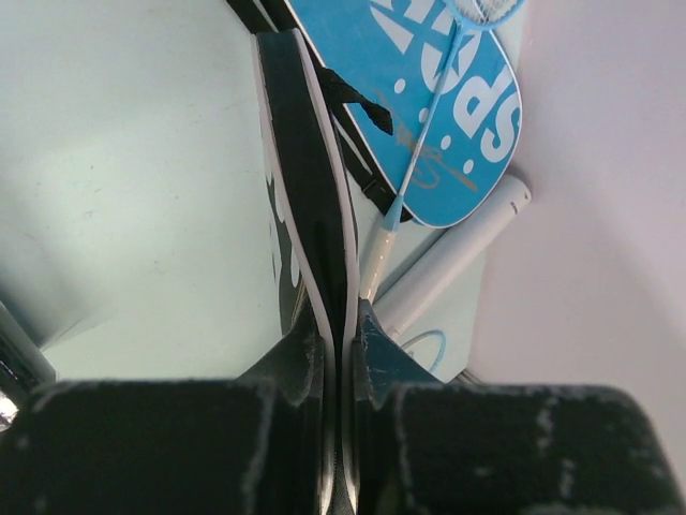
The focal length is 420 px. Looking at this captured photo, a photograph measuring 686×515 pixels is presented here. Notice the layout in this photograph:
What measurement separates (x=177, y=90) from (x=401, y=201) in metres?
0.303

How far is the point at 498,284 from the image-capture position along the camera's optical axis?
33.92 inches

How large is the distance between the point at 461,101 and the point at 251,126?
29.4cm

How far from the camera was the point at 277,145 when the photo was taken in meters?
0.123

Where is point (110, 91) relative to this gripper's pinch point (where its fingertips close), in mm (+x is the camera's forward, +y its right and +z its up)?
(159, -173, 143)

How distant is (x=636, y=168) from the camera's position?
545mm

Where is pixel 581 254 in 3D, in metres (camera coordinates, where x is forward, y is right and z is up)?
(0.672, 0.379, 0.010)

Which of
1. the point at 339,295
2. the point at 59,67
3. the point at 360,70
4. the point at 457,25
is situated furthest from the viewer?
the point at 457,25

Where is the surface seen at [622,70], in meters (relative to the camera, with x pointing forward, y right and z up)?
(0.507, 0.337, 0.233)

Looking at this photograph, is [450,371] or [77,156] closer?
[77,156]

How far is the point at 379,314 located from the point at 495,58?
385mm

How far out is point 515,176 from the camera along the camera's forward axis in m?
0.701

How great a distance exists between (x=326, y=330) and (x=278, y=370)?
0.081 ft

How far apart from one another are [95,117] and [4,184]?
7.8 cm

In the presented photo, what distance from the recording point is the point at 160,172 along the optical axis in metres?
0.360

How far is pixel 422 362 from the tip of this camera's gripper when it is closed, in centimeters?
78.5

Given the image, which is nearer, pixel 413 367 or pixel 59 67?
pixel 413 367

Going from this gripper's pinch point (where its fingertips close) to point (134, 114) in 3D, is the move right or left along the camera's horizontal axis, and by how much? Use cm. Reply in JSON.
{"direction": "left", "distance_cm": 16.4}

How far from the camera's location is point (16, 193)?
0.994ft

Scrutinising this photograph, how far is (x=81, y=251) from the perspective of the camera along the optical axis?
1.156ft

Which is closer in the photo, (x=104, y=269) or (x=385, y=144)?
(x=104, y=269)

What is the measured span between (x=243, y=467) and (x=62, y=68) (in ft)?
1.141

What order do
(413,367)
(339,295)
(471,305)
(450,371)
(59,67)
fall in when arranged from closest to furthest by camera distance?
(413,367) → (339,295) → (59,67) → (471,305) → (450,371)

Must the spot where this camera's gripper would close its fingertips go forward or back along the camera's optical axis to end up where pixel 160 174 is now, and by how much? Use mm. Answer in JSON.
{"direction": "forward", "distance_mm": 211}

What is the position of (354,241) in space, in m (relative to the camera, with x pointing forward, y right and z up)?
(0.119, 0.002, 0.005)

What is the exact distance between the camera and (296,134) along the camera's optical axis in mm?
124

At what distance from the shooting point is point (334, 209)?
0.120 m
